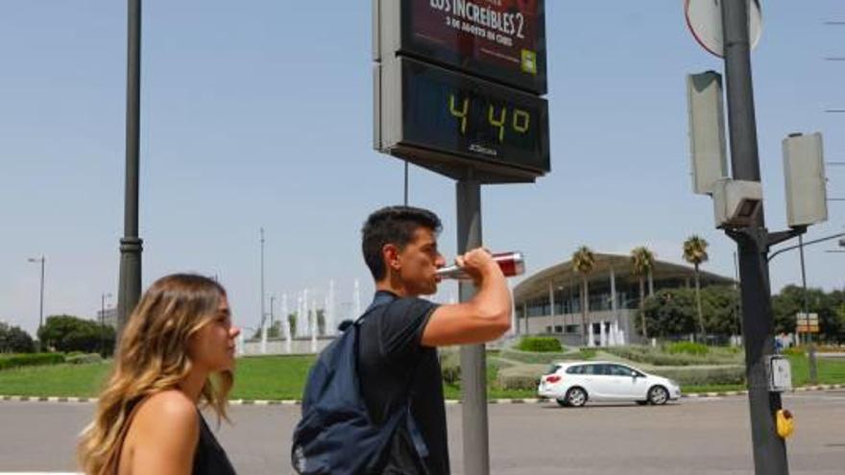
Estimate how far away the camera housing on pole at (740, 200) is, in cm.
591.4
